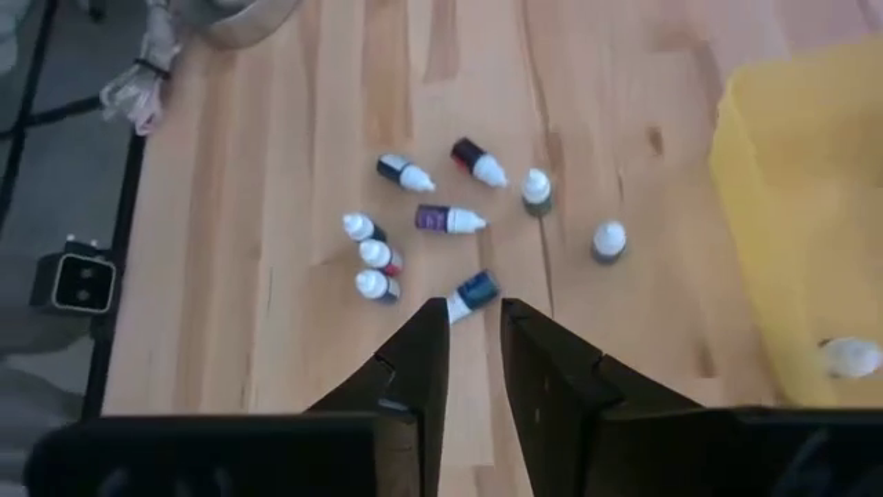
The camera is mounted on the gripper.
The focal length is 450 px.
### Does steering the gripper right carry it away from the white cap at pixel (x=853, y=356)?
no

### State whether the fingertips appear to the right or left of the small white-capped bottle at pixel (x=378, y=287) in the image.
right

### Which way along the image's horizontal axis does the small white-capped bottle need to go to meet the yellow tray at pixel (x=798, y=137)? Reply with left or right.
right

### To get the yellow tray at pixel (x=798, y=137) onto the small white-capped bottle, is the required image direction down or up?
down

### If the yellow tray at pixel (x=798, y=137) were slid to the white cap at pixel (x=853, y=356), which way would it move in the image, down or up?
down

